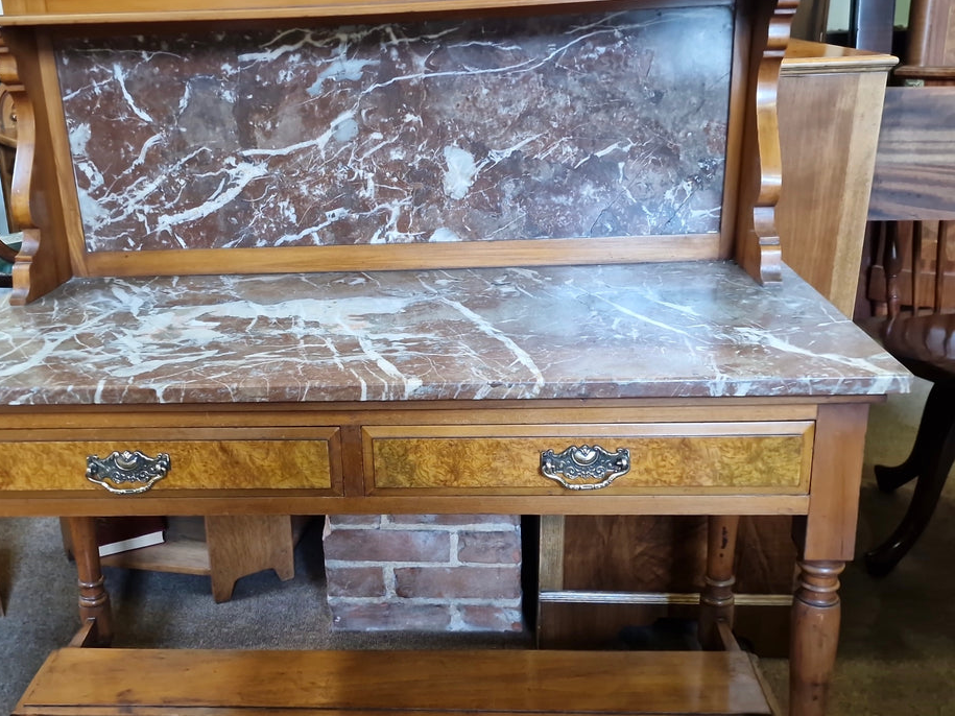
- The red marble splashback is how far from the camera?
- About 5.8 feet
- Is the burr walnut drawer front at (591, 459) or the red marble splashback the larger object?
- The red marble splashback
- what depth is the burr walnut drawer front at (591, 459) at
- About 4.7 feet
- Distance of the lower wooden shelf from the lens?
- About 5.7 feet
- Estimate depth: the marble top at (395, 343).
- About 4.9 feet
